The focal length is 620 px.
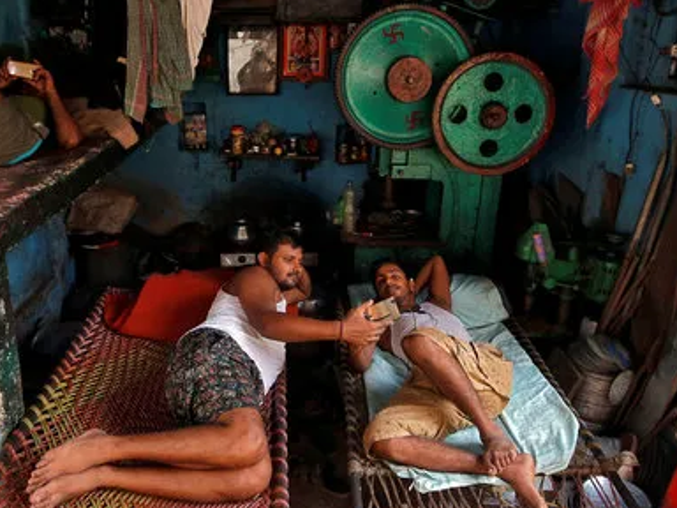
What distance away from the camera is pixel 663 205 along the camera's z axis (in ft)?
11.7

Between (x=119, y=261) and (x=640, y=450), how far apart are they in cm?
419

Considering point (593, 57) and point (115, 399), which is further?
point (593, 57)

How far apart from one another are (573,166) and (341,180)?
2147 mm

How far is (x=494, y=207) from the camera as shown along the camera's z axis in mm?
4887

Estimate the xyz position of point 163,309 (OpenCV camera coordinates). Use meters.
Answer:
(-1.08, 0.34, 3.72)

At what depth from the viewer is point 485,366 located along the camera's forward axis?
125 inches

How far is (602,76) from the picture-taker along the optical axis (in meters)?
3.73

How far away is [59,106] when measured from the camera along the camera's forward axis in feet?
11.7

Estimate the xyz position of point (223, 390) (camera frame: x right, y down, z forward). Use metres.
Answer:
(-0.51, 0.60, 2.71)

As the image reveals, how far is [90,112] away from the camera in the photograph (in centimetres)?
406

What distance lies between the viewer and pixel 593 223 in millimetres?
4483

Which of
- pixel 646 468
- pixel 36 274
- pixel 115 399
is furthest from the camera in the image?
pixel 36 274

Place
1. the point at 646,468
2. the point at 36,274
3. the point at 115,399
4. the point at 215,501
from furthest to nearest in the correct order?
1. the point at 36,274
2. the point at 646,468
3. the point at 115,399
4. the point at 215,501

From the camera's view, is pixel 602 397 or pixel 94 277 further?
pixel 94 277

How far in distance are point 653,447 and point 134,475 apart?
2.73 metres

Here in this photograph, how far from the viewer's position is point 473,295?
4375 mm

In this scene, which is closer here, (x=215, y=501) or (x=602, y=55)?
(x=215, y=501)

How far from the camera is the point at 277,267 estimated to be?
129 inches

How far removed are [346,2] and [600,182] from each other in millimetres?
2248

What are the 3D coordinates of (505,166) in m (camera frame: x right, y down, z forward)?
(1.14, -0.60, 4.36)

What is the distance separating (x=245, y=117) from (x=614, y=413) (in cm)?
394

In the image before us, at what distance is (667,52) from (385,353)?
2371mm
